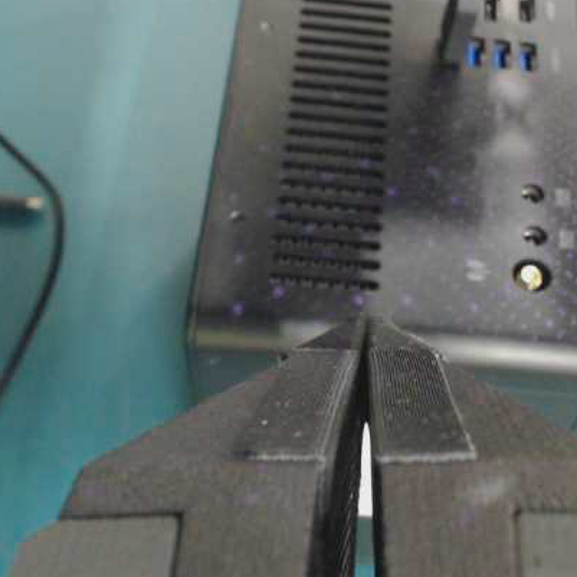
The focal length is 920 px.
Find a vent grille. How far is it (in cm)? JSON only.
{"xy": [334, 174], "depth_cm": 25.5}
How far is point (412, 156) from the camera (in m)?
0.26
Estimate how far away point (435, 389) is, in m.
0.11
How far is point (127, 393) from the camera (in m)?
0.42
